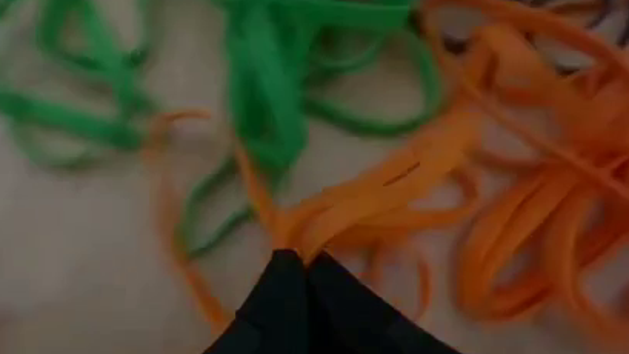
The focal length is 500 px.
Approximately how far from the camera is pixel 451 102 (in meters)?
0.138

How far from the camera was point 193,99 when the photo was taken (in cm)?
13.7

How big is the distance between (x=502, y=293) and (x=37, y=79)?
13.6cm

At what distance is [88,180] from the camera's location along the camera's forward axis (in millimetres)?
129

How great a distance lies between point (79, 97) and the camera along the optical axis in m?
0.135

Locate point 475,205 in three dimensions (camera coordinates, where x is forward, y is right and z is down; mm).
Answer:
(128, 40, 7)

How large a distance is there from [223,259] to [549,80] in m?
0.093

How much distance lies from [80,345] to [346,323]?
0.080 metres

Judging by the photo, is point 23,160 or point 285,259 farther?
point 23,160

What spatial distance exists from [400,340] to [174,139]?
0.293 ft

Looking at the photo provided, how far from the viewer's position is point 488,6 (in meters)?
0.137

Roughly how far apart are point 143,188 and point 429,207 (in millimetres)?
74

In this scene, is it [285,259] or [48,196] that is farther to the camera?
[48,196]

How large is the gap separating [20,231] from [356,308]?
0.314 ft

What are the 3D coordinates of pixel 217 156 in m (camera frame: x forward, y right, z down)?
(0.133, -0.026, -0.006)

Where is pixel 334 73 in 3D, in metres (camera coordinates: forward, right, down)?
(0.138, 0.005, -0.028)

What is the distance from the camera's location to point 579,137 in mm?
127

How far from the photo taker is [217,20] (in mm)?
143

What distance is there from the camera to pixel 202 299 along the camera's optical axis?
0.398 ft

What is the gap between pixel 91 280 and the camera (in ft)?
0.399
